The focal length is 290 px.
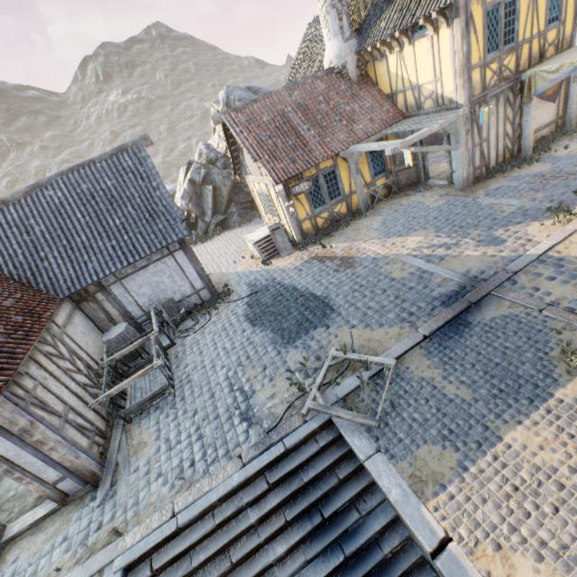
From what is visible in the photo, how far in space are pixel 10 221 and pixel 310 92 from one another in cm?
1203

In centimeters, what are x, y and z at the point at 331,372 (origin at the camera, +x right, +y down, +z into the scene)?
(98, 193, 660)

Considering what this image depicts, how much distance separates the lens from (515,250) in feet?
25.1

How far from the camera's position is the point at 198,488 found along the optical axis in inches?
215

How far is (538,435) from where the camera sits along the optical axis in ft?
14.1

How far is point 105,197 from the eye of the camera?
9.59m

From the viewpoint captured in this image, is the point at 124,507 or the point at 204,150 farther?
the point at 204,150

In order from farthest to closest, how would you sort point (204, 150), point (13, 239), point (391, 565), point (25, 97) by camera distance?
1. point (25, 97)
2. point (204, 150)
3. point (13, 239)
4. point (391, 565)

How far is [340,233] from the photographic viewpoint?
12453mm

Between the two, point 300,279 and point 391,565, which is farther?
point 300,279

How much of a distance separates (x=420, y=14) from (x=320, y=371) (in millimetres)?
11492

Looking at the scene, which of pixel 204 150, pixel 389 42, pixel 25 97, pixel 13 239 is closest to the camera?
pixel 13 239

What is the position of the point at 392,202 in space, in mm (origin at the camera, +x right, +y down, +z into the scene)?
(4723, -3905, 13086)

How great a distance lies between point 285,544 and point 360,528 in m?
1.32

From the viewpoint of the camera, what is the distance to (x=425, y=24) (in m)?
9.43

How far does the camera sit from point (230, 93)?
717 inches

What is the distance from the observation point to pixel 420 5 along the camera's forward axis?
30.6 feet

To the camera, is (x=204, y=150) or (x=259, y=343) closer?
(x=259, y=343)

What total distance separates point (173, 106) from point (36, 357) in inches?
3385

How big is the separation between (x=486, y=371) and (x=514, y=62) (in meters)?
11.5

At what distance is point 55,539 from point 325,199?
12774mm

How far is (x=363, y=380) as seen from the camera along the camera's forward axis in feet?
19.9

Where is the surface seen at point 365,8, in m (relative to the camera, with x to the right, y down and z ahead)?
(3.31, -12.01, 12.38)
